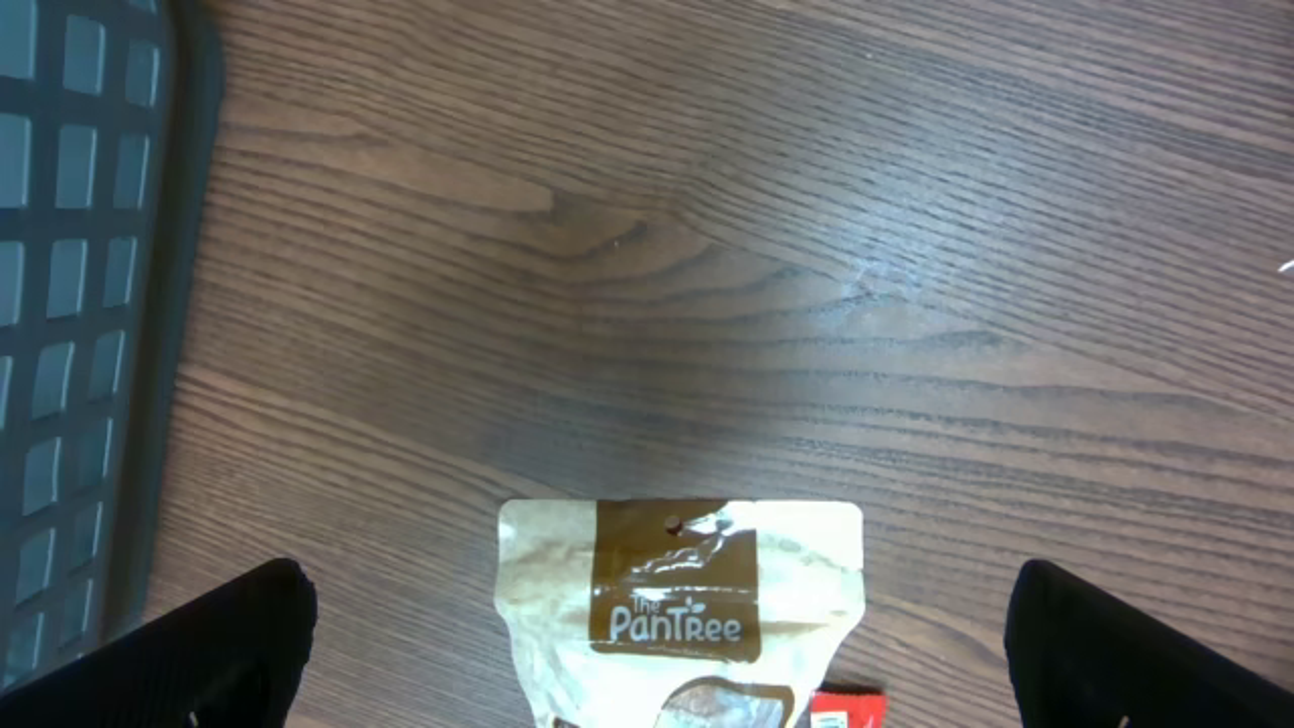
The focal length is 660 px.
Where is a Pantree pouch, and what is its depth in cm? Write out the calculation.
Position in the image: (680, 603)
Edge pixels: (500, 613), (862, 613)
Size in the image = 862 - 500 = 362 px
Real size: about 15.4 cm
Distance from the camera = focal length * real size / size in the image = 660 * 15.4 / 362 = 28.1 cm
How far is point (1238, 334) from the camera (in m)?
0.251
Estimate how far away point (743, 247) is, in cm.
26.5
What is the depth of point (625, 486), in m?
0.287
